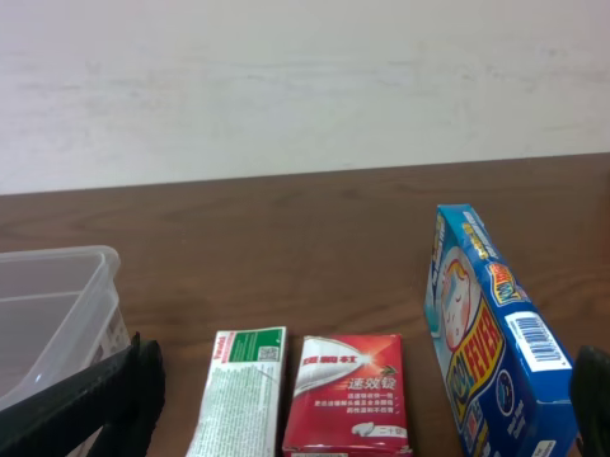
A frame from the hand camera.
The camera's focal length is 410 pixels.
Question: Which way should I jog the tool to line it up with the blue box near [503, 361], left or right?
Answer: right

Question: Is 390 millimetres more than the distance from the fingertips to the container near [43, 324]? Write 1 for yes and 0 for no.
Answer: 1

